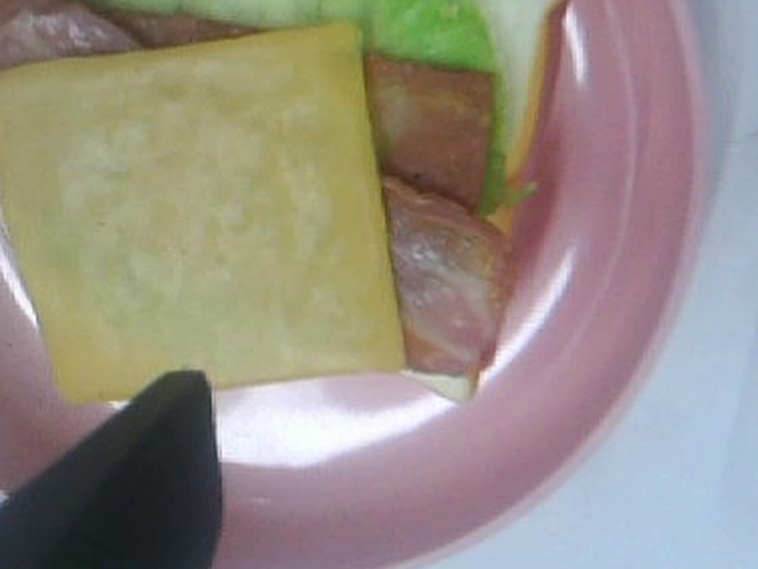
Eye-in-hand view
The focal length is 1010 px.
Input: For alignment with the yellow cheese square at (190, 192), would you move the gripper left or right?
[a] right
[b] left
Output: b
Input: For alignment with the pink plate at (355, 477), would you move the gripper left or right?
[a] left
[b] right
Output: a
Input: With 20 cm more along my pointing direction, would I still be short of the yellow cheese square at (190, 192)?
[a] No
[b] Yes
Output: a
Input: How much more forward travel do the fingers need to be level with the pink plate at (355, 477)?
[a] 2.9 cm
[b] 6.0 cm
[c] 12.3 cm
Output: c
